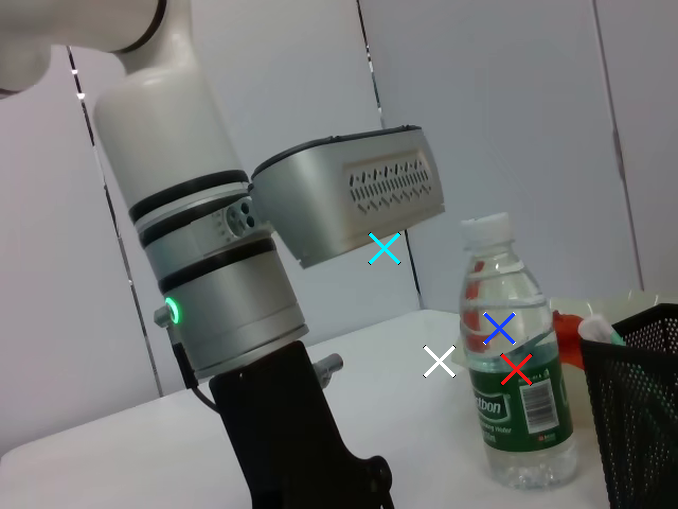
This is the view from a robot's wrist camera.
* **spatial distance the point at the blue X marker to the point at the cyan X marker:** 57.3 centimetres
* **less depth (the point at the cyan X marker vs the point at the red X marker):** The point at the red X marker
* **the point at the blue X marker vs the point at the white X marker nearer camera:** The point at the blue X marker
